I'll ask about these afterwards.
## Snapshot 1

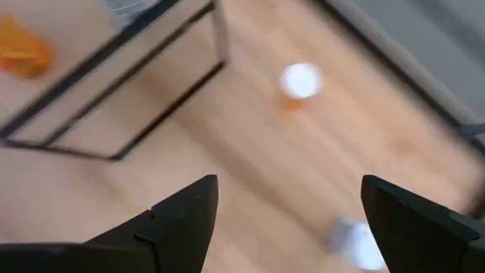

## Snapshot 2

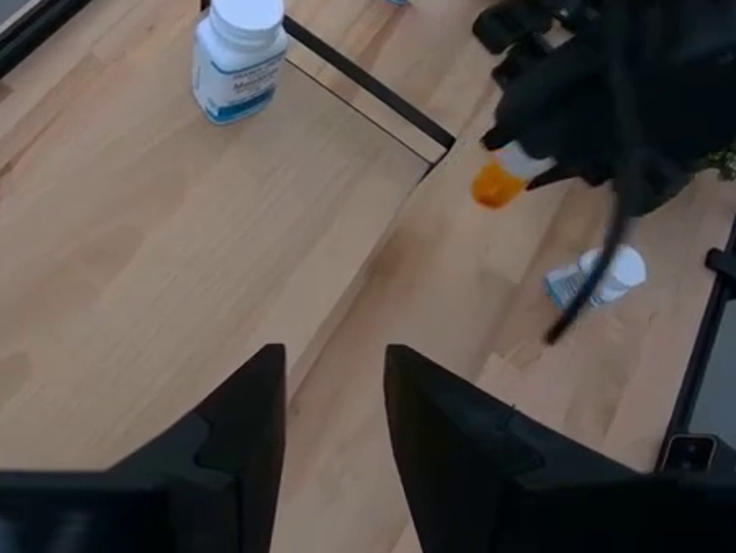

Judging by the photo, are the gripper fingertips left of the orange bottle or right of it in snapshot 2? Left
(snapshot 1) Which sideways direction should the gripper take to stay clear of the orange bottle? Right
